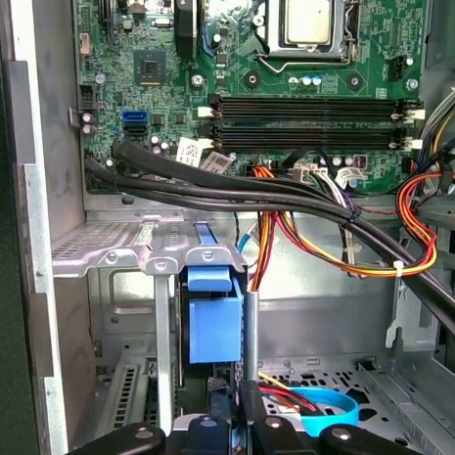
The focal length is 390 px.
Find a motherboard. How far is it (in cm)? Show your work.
Location: (224, 85)
Opposite edges: (78, 96), (417, 96)
Size in the image = 417 - 78 = 339 px
True size ~ 24.4 cm
Distance = focal length * true size / size in the image = 390 * 24.4 / 339 = 28.1 cm
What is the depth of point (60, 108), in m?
0.232
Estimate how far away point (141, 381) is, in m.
0.281
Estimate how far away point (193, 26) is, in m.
0.202
